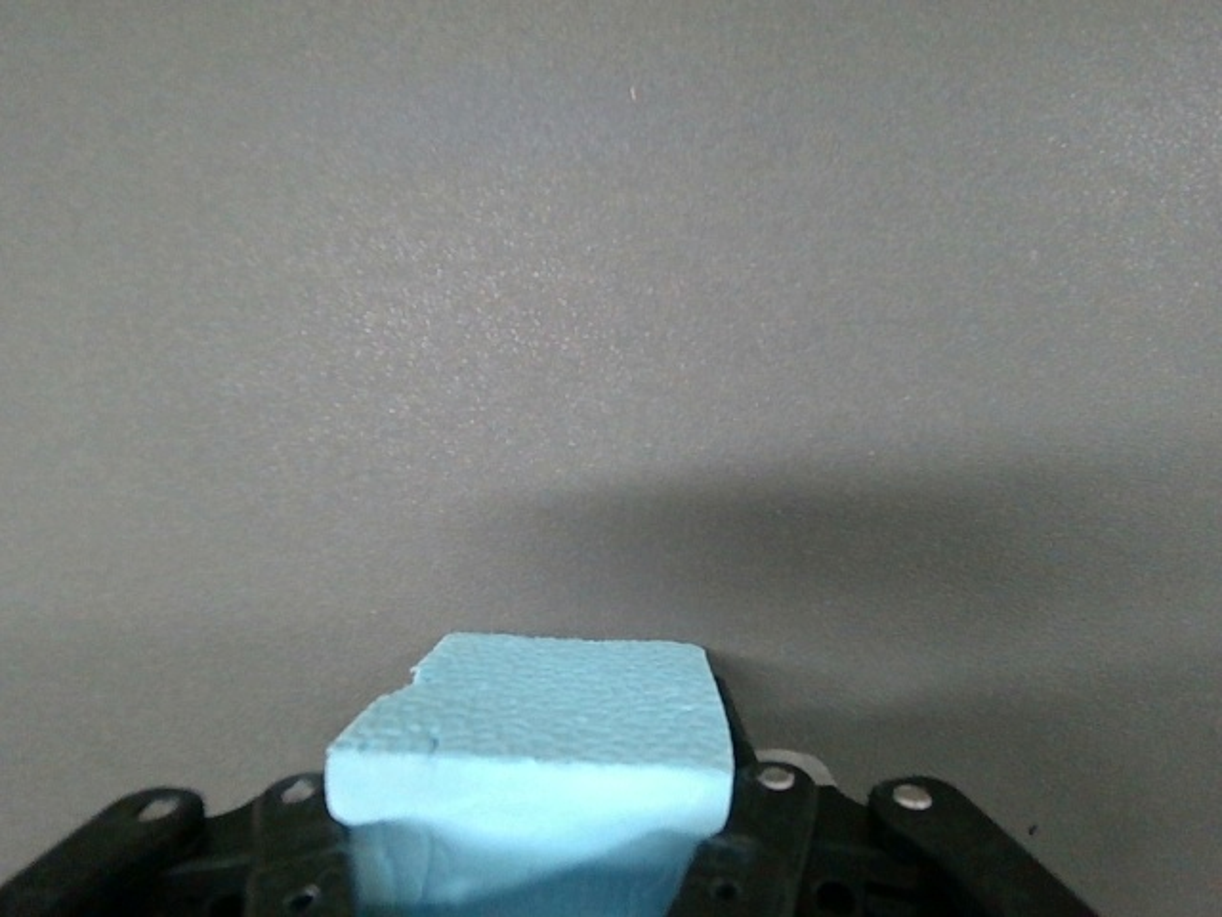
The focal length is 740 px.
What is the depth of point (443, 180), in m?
0.152
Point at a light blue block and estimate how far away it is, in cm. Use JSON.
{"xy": [545, 774], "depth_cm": 9.7}
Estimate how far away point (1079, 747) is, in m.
0.147
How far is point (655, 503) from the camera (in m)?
0.152
